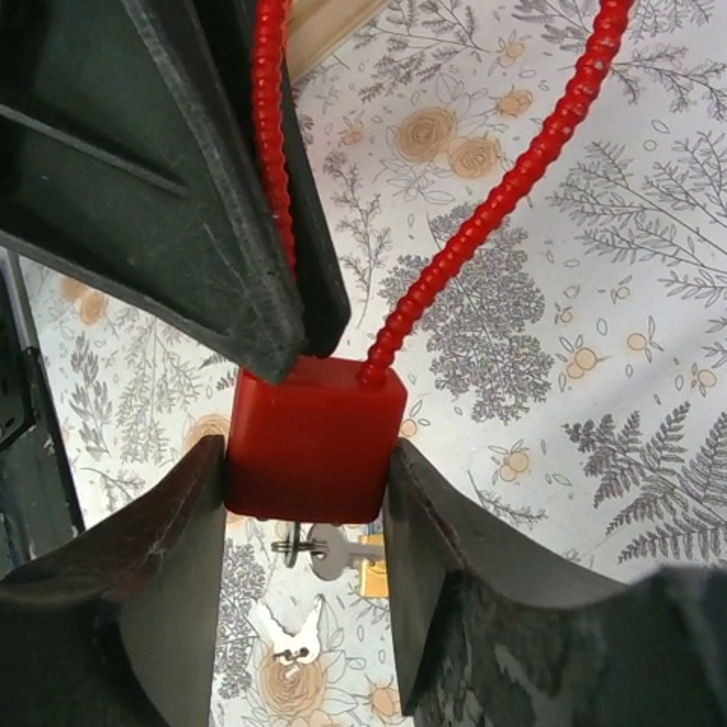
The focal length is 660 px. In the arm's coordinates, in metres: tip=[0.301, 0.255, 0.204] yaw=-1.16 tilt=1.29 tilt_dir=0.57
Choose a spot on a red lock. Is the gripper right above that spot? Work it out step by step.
Red lock: at (315, 424)
Going straight down, the gripper lands at: (307, 451)
Error right in the image ≈ 0.012 m
Error up in the image ≈ 0.000 m
Image right, in the arm's axes = (cos(yaw), sin(yaw)) = (cos(-1.16), sin(-1.16)) = (0.399, -0.917)
Image up, in the arm's axes = (-sin(yaw), cos(yaw)) = (0.917, 0.399)
Move = error right × image right + error up × image up = 0.012 × (0.399, -0.917) + 0.000 × (0.917, 0.399) = (0.005, -0.011) m
Goal = tip + move = (0.301, 0.255) + (0.005, -0.011) = (0.306, 0.244) m
Length of the move = √(0.005² + (-0.011)²) = 0.012 m
Lined up (within 0.02 m)? 0.012 < 0.02, so yes
